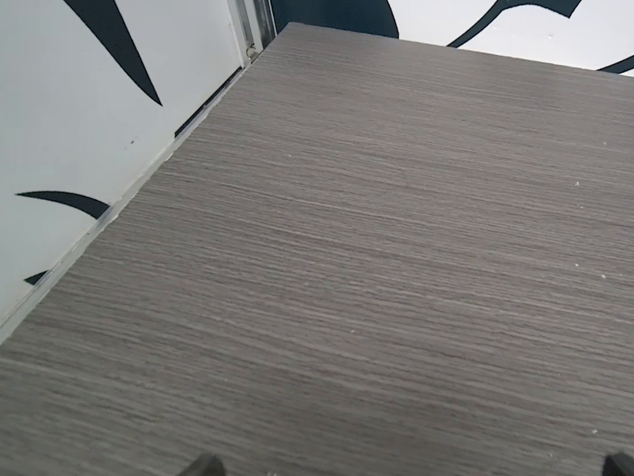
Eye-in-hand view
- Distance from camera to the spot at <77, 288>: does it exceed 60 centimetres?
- no
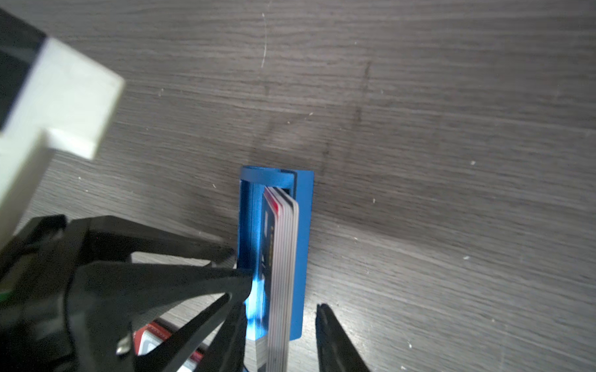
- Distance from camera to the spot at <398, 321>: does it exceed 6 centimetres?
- yes
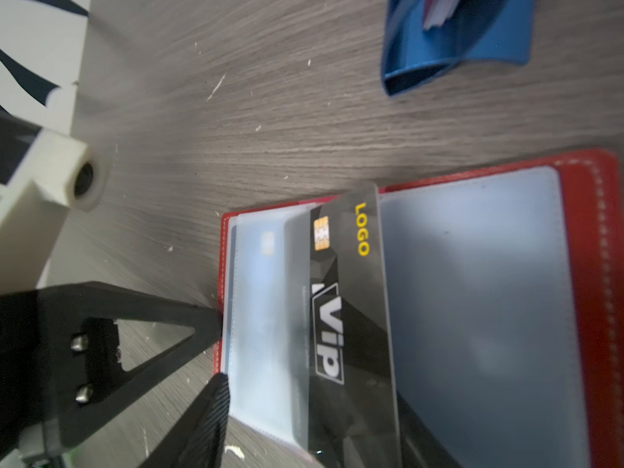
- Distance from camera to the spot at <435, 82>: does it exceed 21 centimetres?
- no
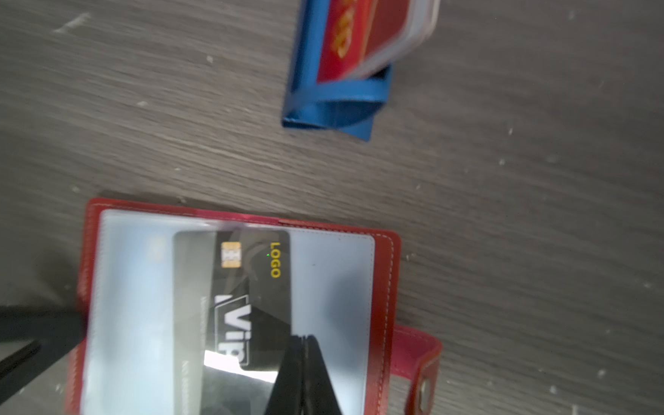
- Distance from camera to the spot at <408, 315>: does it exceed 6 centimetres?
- yes
